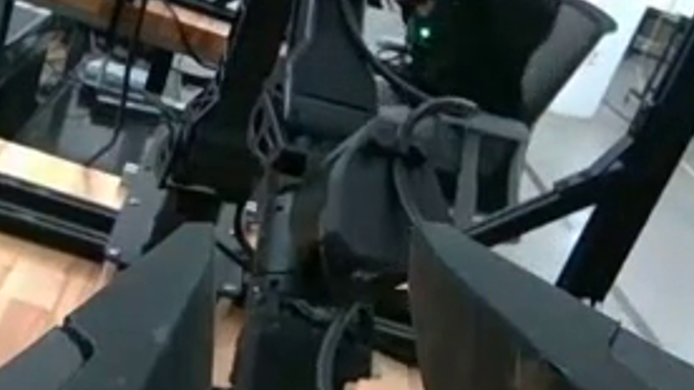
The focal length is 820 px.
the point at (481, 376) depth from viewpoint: 8.6 cm
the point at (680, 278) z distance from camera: 402.7 cm
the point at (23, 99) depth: 233.2 cm
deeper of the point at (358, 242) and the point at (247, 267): The point at (247, 267)
